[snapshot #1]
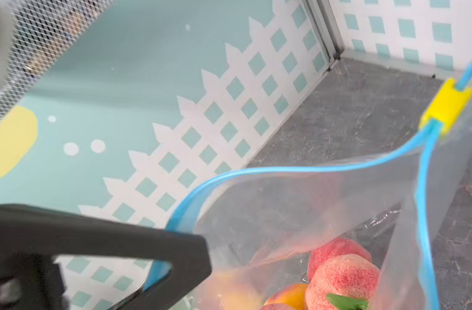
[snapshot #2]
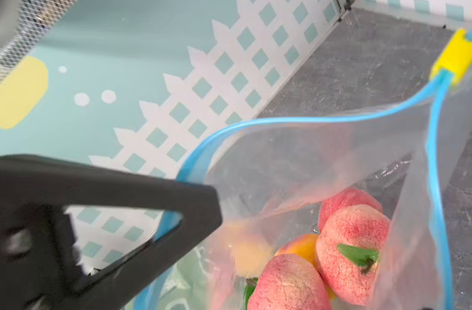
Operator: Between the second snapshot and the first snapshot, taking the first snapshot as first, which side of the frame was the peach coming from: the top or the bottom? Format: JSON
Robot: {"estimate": "the bottom"}
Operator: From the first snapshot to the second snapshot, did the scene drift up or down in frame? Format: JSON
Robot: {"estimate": "up"}
